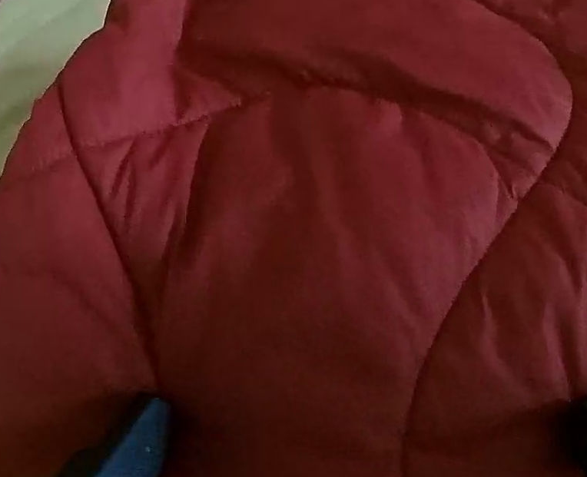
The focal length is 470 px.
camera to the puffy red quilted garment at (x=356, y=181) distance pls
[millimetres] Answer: 119
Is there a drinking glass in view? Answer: No, there is no drinking glass in view.
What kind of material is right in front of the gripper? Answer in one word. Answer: Fabric
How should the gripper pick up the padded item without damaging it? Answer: Pinch a loose fold gently and lift slowly so the stitching doesn't get pulled or torn.
